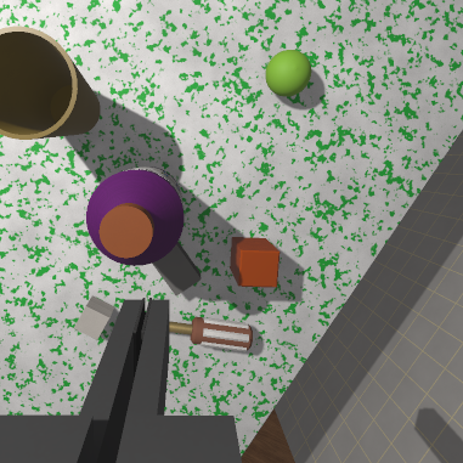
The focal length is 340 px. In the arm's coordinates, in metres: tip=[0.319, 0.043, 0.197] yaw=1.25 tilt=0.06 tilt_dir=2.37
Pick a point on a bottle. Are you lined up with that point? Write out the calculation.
Bottle: pixel (131, 220)
Where the gripper would land: (165, 228)
Gap right in the picture ≈ -0.018 m
Gap up in the picture ≈ 0.010 m
Picture right, in the arm's axes = (cos(yaw), sin(yaw)) = (cos(1.25), sin(1.25)) = (0.315, 0.949)
Picture up, in the arm's axes = (-sin(yaw), cos(yaw)) = (-0.949, 0.315)
Move = gap right * picture right + gap up * picture up = -0.018 * (0.315, 0.949) + 0.010 * (-0.949, 0.315) = (-0.015, -0.014) m
New position = tip + move = (0.319, 0.043) + (-0.015, -0.014) = (0.304, 0.029) m
Distance to move = sqrt((-0.015)^2 + (-0.014)^2) = 0.021 m
Lined up (within 0.02 m)? 0.021 >= 0.02, so no
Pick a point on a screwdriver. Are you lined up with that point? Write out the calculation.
Screwdriver: pixel (216, 333)
Where the gripper would land: (165, 228)
Gap right in the picture ≈ 0.046 m
Gap up in the picture ≈ -0.121 m
Picture right, in the arm's axes = (cos(yaw), sin(yaw)) = (cos(1.25), sin(1.25)) = (0.315, 0.949)
Picture up, in the arm's axes = (-sin(yaw), cos(yaw)) = (-0.949, 0.315)
Move = gap right * picture right + gap up * picture up = 0.046 * (0.315, 0.949) + (-0.121) * (-0.949, 0.315) = (0.129, 0.006) m
New position = tip + move = (0.319, 0.043) + (0.129, 0.006) = (0.448, 0.049) m
Distance to move = sqrt(0.129^2 + 0.006^2) = 0.129 m
Lined up (within 0.02 m)? 0.129 >= 0.02, so no
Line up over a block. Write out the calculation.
Block: pixel (178, 270)
Where the gripper would land: (165, 228)
Gap right in the picture ≈ 0.008 m
Gap up in the picture ≈ -0.060 m
Picture right, in the arm's axes = (cos(yaw), sin(yaw)) = (cos(1.25), sin(1.25)) = (0.315, 0.949)
Picture up, in the arm's axes = (-sin(yaw), cos(yaw)) = (-0.949, 0.315)
Move = gap right * picture right + gap up * picture up = 0.008 * (0.315, 0.949) + (-0.060) * (-0.949, 0.315) = (0.059, -0.011) m
New position = tip + move = (0.319, 0.043) + (0.059, -0.011) = (0.378, 0.032) m
Distance to move = sqrt(0.059^2 + (-0.011)^2) = 0.060 m
Lined up to begin with (within 0.02 m)? 0.060 >= 0.02, so no
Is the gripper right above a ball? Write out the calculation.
Ball: pixel (288, 73)
Where the gripper would land: (165, 228)
Gap right in the picture ≈ 0.100 m
Gap up in the picture ≈ 0.118 m
Picture right, in the arm's axes = (cos(yaw), sin(yaw)) = (cos(1.25), sin(1.25)) = (0.315, 0.949)
Picture up, in the arm's axes = (-sin(yaw), cos(yaw)) = (-0.949, 0.315)
Move = gap right * picture right + gap up * picture up = 0.100 * (0.315, 0.949) + 0.118 * (-0.949, 0.315) = (-0.080, 0.132) m
New position = tip + move = (0.319, 0.043) + (-0.080, 0.132) = (0.239, 0.175) m
Distance to move = sqrt((-0.080)^2 + 0.132^2) = 0.154 m
Lined up (within 0.02 m)? 0.154 >= 0.02, so no
